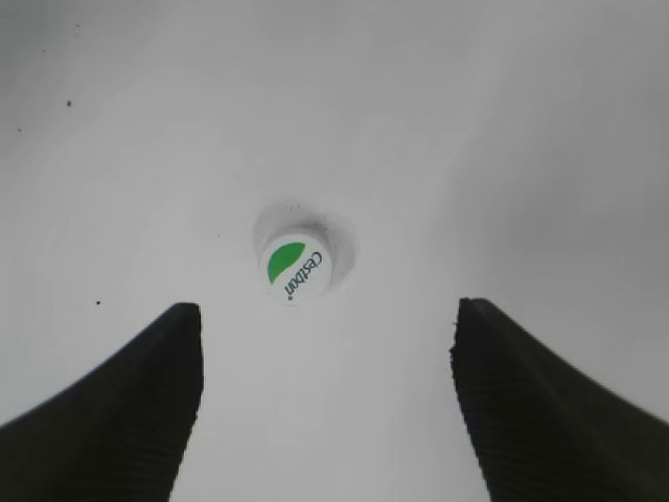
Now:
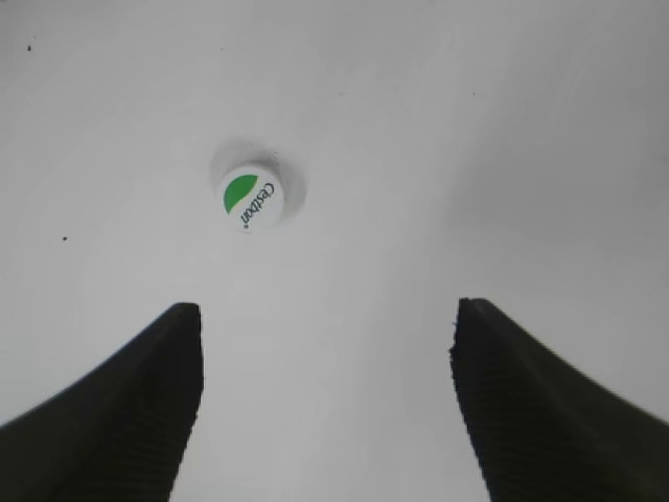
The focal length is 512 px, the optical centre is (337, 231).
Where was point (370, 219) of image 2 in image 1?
[426, 289]
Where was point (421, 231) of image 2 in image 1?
hidden
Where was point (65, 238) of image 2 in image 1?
[98, 302]
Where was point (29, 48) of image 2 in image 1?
[69, 103]
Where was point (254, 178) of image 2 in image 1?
[301, 246]
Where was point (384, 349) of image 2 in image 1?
[436, 431]
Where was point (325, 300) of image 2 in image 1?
[373, 376]
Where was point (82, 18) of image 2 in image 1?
[122, 73]
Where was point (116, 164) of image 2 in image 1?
[153, 227]
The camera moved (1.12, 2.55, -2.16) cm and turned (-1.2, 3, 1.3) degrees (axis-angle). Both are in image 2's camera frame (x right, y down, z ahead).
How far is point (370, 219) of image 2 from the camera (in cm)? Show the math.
Match in image 1: (426, 289)
Lens distortion: small
With the camera's turn undone = (426, 289) rotated by (1.2, -3, -1.3) degrees = (400, 276)
Disparity in y = 276 - 219 = 57 px
Pixels from centre = 276 - 231 = 45 px
Depth = (focal length * move down - pixels from centre * move ahead) / disparity = (512 * 2.55 - 45 * (-2.16)) / 57 = (1305.6 - (-97.2)) / 57 = 1402.8 / 57 = 24.6 cm
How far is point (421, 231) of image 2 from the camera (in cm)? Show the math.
Match in image 1: hidden, so can't triangulate
Depth: about 25.1 cm
